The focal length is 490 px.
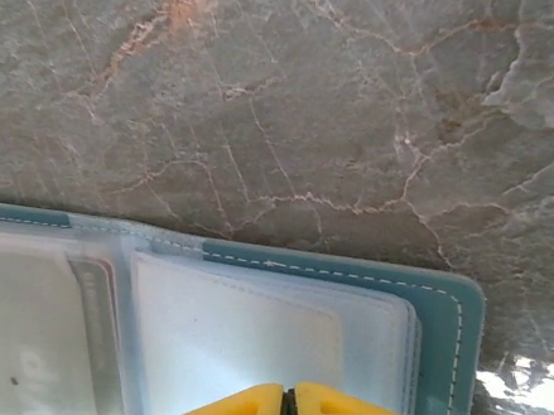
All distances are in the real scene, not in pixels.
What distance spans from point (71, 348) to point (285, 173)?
0.257 feet

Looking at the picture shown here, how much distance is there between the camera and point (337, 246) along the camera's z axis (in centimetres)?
10.3

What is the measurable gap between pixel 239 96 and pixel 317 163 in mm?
22

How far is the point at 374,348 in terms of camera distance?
0.10 m

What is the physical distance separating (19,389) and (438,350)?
0.12 meters

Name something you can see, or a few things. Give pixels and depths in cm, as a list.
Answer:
- grey card (15, 356): 14.1 cm

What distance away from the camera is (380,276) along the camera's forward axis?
101 mm

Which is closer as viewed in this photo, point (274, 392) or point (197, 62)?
point (274, 392)

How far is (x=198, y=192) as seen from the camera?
0.372 feet

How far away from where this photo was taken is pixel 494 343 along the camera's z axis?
9.6cm

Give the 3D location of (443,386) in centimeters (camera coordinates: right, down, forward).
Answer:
(3.5, 3.7, 10.0)

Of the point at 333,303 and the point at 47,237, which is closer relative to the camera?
the point at 333,303

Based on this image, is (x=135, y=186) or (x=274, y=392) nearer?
(x=274, y=392)

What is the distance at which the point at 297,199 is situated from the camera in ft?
0.34

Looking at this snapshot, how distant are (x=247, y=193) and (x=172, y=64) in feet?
0.10

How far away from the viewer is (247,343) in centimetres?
11.2

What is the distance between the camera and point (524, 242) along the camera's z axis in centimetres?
8.9

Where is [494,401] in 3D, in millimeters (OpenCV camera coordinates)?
(45, 40, 99)
